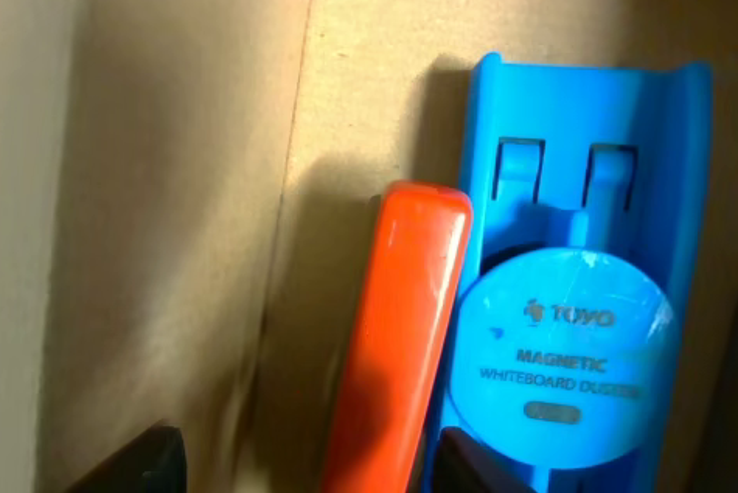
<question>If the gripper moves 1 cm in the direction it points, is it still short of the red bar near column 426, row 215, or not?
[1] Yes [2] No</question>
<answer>1</answer>
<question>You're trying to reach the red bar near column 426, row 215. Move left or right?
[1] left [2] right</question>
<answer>2</answer>
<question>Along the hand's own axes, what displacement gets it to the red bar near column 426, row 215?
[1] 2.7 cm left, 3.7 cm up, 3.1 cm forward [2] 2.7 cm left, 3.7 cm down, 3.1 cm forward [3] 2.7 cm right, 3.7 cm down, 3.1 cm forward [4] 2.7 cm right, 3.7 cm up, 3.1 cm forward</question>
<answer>4</answer>
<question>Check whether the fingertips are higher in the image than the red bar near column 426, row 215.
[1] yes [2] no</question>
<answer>2</answer>
